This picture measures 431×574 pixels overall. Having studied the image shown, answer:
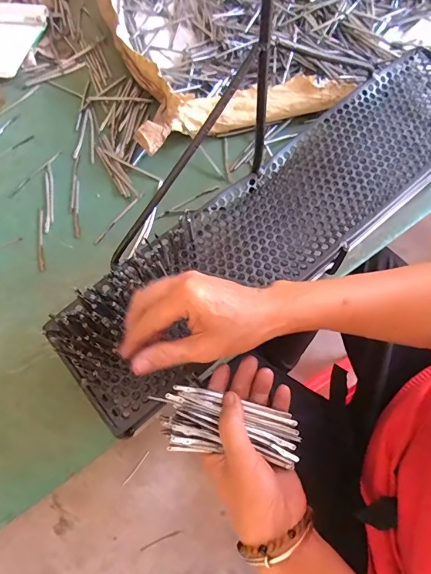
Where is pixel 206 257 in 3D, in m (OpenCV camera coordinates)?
(-0.009, -0.032, 0.412)

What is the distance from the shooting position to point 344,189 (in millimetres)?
442

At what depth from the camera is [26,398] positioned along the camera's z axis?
1.491ft

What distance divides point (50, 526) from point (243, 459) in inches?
35.42

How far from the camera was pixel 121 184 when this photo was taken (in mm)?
556

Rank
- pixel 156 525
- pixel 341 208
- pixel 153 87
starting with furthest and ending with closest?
pixel 156 525, pixel 153 87, pixel 341 208

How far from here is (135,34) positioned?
665mm

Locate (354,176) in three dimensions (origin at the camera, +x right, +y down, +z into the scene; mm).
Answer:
(166, -132, 450)

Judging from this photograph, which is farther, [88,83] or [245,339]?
[88,83]

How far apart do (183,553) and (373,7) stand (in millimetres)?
1206

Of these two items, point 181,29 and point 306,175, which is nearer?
point 306,175

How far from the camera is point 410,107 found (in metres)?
0.481

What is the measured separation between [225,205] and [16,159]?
36.9 cm

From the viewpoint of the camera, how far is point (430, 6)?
642 millimetres

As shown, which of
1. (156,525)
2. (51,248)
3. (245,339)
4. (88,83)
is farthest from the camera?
(156,525)

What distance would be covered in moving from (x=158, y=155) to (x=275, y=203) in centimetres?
21.9

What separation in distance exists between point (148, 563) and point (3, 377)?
0.719m

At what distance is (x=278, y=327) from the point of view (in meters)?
0.304

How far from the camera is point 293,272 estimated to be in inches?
15.92

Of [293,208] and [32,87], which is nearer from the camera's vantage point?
[293,208]

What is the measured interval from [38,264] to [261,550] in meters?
0.429

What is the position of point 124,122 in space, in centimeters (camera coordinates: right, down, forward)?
(-14.4, -26.2, 59.9)

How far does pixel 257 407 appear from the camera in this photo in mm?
328
